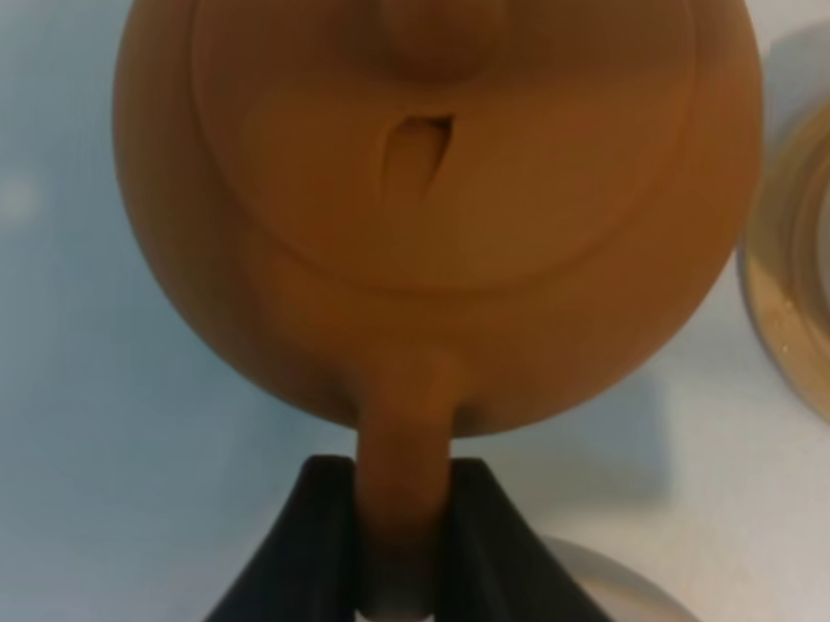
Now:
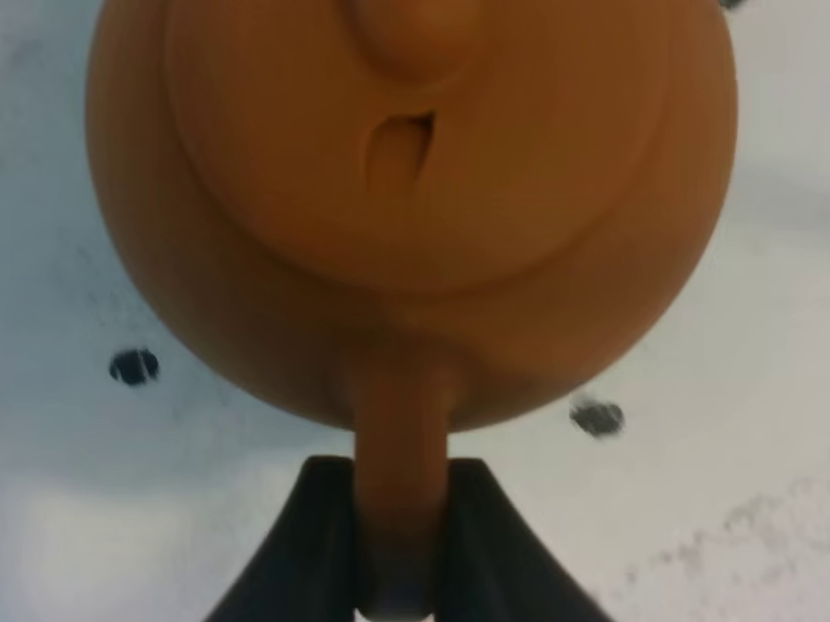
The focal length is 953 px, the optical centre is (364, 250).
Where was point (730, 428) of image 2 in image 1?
out of view
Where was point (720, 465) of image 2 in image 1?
out of view
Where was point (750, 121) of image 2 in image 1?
out of view
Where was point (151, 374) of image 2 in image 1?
out of view
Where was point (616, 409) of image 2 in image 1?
out of view
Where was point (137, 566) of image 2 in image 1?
out of view
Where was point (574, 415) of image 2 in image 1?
out of view
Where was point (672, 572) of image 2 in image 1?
out of view
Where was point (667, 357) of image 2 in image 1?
out of view
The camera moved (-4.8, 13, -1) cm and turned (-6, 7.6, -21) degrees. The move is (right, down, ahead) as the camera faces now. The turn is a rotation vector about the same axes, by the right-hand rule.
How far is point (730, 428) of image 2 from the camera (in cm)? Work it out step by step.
In image 1: out of view, so can't triangulate
Depth: about 19.0 cm
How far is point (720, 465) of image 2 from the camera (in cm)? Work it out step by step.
In image 1: out of view, so can't triangulate
Depth: about 19.0 cm
